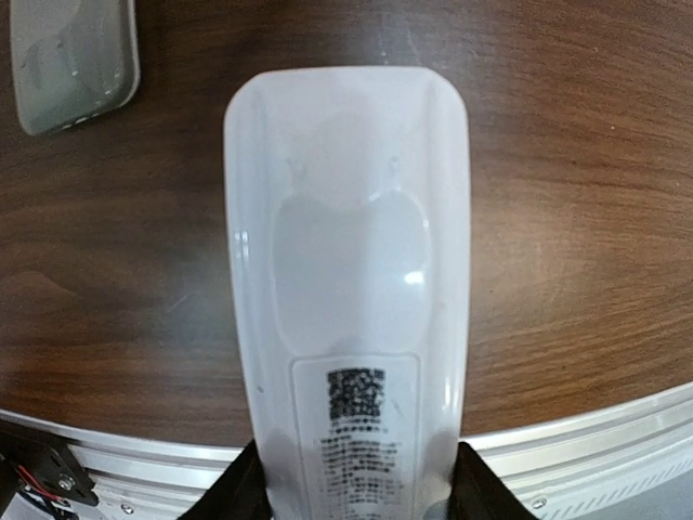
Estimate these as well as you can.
Prompt: Need the farther of the surface at column 444, row 189 and the surface at column 584, row 246 from the camera.
Response: I'd go with the surface at column 584, row 246.

Prompt: What's the straight distance from the surface at column 444, row 189 over to the surface at column 193, row 497?
Response: Straight line: 0.219 m.

Prompt: The surface at column 193, row 497 is how far from the camera?
Response: The depth is 0.176 m.

Prompt: closer one? the surface at column 470, row 308 / the surface at column 158, row 169
Response: The closer one is the surface at column 158, row 169.

